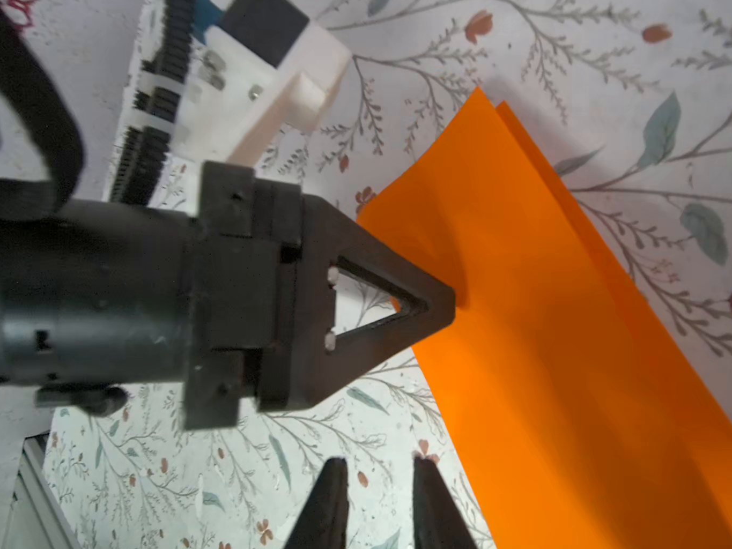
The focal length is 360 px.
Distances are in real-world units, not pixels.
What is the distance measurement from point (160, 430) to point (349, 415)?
0.684 ft

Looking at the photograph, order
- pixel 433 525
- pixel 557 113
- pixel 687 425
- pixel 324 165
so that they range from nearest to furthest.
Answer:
pixel 433 525 < pixel 687 425 < pixel 557 113 < pixel 324 165

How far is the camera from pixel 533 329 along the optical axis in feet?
0.491

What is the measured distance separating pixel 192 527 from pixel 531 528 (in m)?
0.254

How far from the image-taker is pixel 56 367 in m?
0.102

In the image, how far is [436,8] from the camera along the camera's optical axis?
0.202 meters

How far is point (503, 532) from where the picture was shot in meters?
0.154

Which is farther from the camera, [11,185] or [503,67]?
[503,67]

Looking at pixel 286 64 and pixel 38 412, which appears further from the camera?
pixel 38 412

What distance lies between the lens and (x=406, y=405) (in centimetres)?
18.8

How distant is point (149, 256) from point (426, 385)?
13.4 cm

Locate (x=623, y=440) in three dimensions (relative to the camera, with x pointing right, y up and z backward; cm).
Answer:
(9.5, -5.8, -12.8)

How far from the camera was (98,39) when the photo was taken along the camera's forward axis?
47.0 cm

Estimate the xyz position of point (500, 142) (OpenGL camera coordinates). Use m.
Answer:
(0.062, 0.057, -0.163)

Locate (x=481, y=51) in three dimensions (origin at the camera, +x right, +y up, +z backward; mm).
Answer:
(60, 109, -184)

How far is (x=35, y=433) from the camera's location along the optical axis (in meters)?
0.515

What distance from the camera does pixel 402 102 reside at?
21.0 centimetres

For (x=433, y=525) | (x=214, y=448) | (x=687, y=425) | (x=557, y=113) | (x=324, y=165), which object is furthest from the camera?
(x=214, y=448)

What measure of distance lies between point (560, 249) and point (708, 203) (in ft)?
0.168

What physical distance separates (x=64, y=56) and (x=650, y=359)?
633mm

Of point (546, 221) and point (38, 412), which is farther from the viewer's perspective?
point (38, 412)

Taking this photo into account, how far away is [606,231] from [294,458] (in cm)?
20.9

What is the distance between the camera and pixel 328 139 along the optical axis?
0.241 meters
